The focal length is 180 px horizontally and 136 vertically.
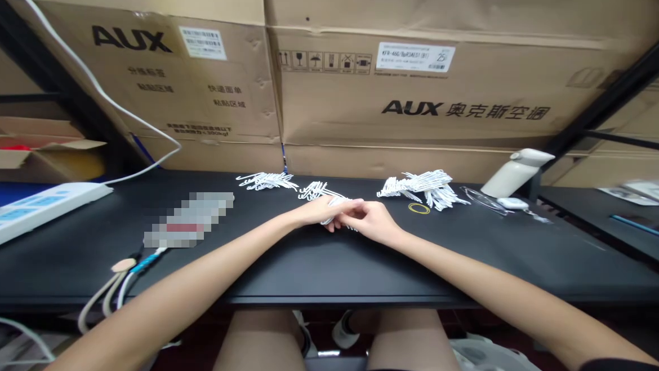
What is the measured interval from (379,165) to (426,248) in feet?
1.174

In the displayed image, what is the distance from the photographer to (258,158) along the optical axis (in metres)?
0.512

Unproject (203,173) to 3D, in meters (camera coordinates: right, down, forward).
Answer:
(-0.376, -0.046, 0.551)

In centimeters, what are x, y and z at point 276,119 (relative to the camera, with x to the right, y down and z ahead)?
(-12.5, -20.7, 43.3)

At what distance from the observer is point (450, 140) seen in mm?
448

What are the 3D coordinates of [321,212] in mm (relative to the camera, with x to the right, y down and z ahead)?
(-12, 57, 281)

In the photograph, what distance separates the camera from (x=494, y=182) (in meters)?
0.483

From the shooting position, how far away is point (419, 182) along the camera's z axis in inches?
16.30

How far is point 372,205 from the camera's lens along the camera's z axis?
28.1 cm

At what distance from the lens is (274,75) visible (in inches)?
14.69

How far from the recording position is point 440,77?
34.9 centimetres

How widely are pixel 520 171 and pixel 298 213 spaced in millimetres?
572

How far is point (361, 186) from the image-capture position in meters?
0.610

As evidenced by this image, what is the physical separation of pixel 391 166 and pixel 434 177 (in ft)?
0.449

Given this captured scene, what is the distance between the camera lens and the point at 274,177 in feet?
1.571
